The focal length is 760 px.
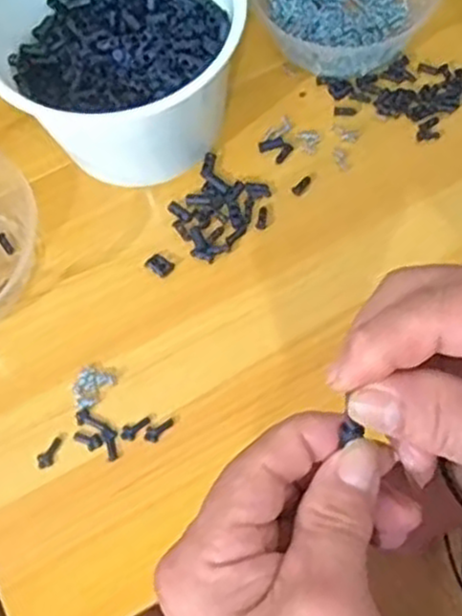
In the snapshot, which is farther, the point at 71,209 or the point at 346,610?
the point at 71,209

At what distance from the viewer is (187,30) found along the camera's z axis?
486 millimetres

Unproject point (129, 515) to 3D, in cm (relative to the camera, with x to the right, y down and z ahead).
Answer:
(-6.0, 12.4, 46.7)

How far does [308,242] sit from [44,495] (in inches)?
9.17

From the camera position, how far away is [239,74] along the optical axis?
56.3cm

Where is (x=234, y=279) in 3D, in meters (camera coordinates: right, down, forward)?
(0.003, -0.019, 0.510)

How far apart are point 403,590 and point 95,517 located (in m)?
0.557

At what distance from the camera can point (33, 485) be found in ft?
1.561

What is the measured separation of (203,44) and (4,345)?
233 mm

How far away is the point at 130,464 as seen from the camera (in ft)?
1.564

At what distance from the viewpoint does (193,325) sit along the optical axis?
0.504 meters

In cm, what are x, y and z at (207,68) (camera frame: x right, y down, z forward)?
(-1.4, -14.4, 45.2)

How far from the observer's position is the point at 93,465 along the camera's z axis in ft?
1.568

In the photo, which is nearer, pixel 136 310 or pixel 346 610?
pixel 346 610

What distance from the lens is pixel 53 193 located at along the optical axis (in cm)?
55.3

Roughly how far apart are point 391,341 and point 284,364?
0.257 meters

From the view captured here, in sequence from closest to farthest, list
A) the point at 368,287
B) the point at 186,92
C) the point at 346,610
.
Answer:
1. the point at 346,610
2. the point at 186,92
3. the point at 368,287

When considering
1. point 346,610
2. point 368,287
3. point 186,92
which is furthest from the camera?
point 368,287

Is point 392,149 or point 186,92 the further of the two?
point 392,149

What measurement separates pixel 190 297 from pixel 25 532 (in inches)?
6.89

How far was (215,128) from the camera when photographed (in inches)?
21.19

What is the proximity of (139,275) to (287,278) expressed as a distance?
10.1 cm

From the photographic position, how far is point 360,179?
528mm
